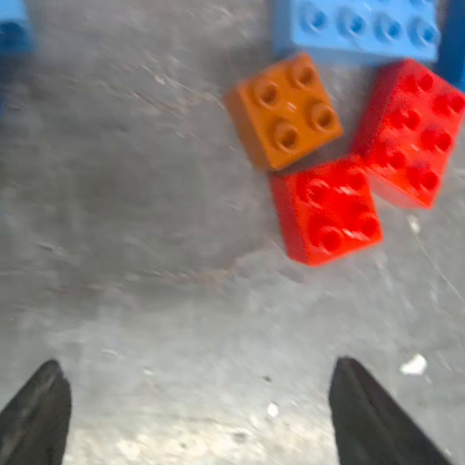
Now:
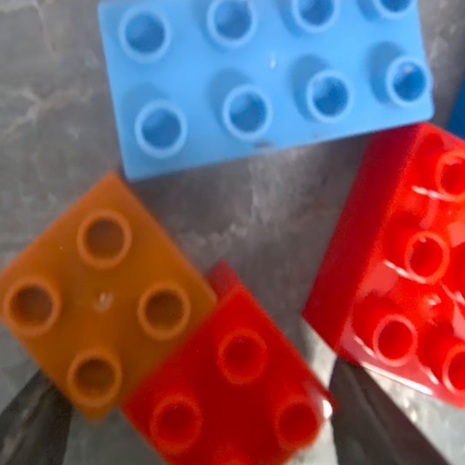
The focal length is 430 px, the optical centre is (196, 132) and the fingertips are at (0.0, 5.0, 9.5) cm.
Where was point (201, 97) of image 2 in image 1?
[336, 14]
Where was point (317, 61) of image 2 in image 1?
[386, 16]
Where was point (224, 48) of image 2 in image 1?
out of view
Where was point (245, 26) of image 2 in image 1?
out of view
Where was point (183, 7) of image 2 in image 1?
out of view
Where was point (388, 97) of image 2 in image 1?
[418, 40]
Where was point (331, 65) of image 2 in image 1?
[394, 19]
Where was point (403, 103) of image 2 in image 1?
[426, 43]
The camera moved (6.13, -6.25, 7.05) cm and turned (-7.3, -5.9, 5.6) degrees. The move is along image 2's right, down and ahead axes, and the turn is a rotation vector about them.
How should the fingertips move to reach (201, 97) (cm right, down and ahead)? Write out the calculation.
Same point in image 1: (336, 14)
Lens distortion: small
Without the rotation = (336, 14) rotated by (7.3, 5.9, -5.6) degrees = (379, -70)
Shift in x = 379 − 201 = 178 px
Pixels from centre = 379 − 196 = 183 px
Depth = (focal length × move right − pixels from centre × move ahead) ÷ shift = (430 × 6.13 − 183 × 7.05) ÷ 178 = (2635.9 − 1290.15) ÷ 178 = 1345.75 ÷ 178 = 7.6 cm
Right of the camera = (x − centre x) × depth ÷ focal length = (201 − 196) × 7.6 ÷ 430 = 0.1 cm
Down from the camera = (y − centre y) × depth ÷ focal length = (97 − 132) × 7.6 ÷ 430 = -0.6 cm
Offset = (right, down, depth) − fingertips = (0.1, -0.6, 7.6) − (0.0, 5.0, 9.5) = (0.1, -5.6, -1.9) cm
Would closing now pinch that exact spot? no
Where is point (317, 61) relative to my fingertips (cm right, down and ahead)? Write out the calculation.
Same point in image 1: (386, 16)
Lens distortion: small
Without the rotation = (386, 16) rotated by (7.3, 5.9, -5.6) degrees = (436, -76)
Shift in y = -76 − 61 = -137 px
Pixels from centre = -76 − 132 = -208 px
Depth = (focal length × move down − pixels from centre × move ahead) ÷ shift = (430 × (-6.25) − (-208) × 7.05) ÷ (-137) = (-2687.5 − (-1466.4)) ÷ (-137) = -1221.1 ÷ (-137) = 8.9 cm
Right of the camera = (x − centre x) × depth ÷ focal length = (317 − 196) × 8.9 ÷ 430 = 2.5 cm
Down from the camera = (y − centre y) × depth ÷ focal length = (61 − 132) × 8.9 ÷ 430 = -1.5 cm
Offset = (right, down, depth) − fingertips = (2.5, -1.5, 8.9) − (0.0, 5.0, 9.5) = (2.5, -6.5, -0.6) cm
Would closing now pinch that exact spot? no
